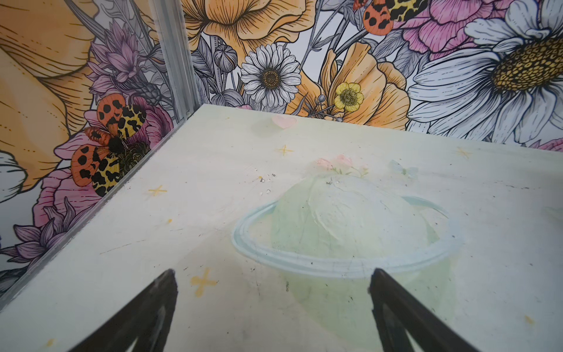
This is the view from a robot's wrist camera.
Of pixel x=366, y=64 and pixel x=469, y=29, pixel x=469, y=29 is higher.
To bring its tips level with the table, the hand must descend 10.4 centimetres.
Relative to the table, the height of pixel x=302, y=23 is 15.7 centimetres.
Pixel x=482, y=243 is 0.0 centimetres above the table.
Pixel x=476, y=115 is 3.8 centimetres above the table.
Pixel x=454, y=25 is 16.9 centimetres above the table.
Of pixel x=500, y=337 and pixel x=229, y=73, pixel x=229, y=73 is higher.
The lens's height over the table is 20.4 centimetres.
